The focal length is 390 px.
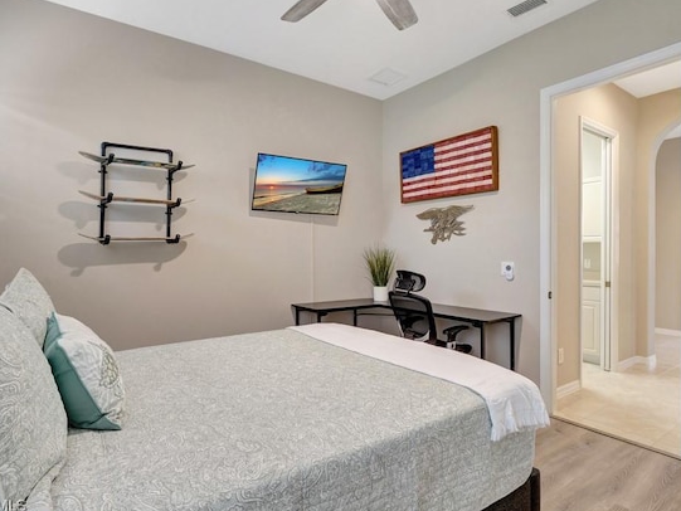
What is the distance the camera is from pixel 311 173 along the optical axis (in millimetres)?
3721

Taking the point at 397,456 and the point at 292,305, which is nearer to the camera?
the point at 397,456

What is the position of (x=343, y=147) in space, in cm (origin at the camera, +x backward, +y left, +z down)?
(-399, -3, -110)

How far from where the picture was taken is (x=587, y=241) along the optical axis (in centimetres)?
417

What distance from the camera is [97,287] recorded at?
2.77 m

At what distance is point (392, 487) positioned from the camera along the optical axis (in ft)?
3.51

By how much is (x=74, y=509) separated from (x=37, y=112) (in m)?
2.72

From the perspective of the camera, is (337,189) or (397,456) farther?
(337,189)

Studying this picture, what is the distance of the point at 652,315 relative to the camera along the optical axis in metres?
4.15

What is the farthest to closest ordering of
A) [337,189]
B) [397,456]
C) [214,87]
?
1. [337,189]
2. [214,87]
3. [397,456]

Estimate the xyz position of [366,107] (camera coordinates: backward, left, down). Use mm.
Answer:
(-4171, -283, -1580)

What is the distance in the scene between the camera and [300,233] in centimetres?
373

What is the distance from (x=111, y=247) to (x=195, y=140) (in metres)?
1.05

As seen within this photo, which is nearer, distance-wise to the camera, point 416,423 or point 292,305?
point 416,423

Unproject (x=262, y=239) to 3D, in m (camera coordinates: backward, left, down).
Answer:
(-3.50, 0.70, -0.14)

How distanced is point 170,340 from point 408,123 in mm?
2989

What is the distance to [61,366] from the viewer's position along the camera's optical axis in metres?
1.14

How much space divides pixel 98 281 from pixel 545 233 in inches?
127

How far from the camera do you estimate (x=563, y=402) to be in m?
3.18

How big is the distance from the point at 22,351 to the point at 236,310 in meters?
2.41

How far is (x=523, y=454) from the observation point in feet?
4.79

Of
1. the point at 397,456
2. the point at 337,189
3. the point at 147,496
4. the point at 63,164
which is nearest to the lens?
the point at 147,496

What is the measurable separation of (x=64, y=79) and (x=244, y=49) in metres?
1.32
